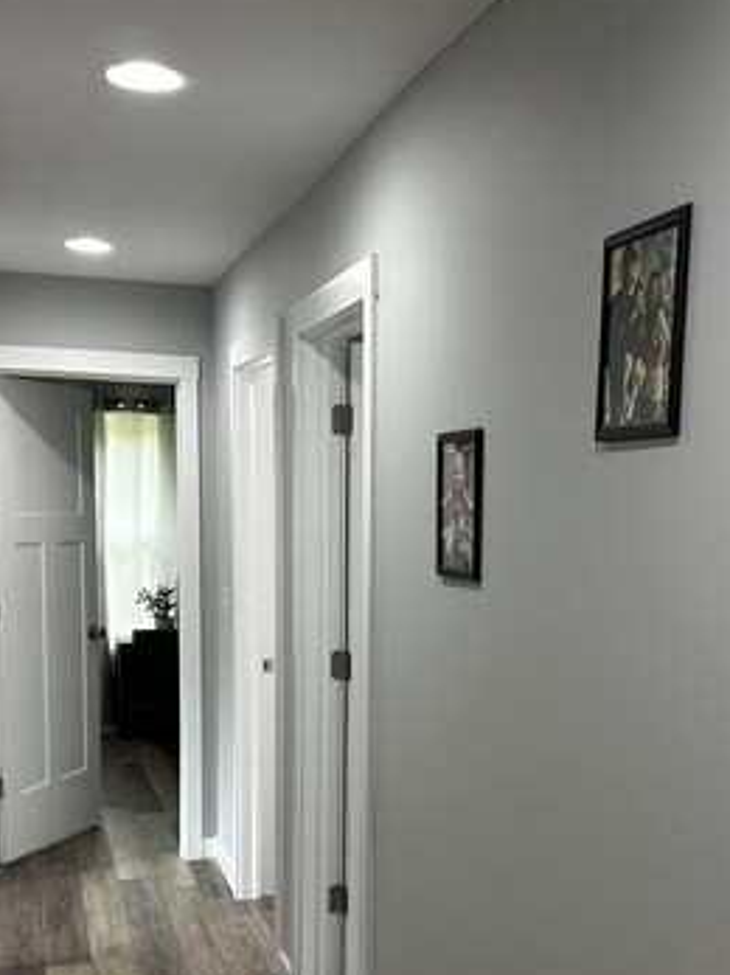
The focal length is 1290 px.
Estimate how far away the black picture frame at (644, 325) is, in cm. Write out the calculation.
Edge pixels: (648, 218), (635, 443)
Real size ≈ 30.1 cm
Apparent size = √((648 − 635)² + (443 − 218)²) = 225 px
Distance = focal length × real size ÷ apparent size = 1290 × 30.1 ÷ 225 = 172.6 cm
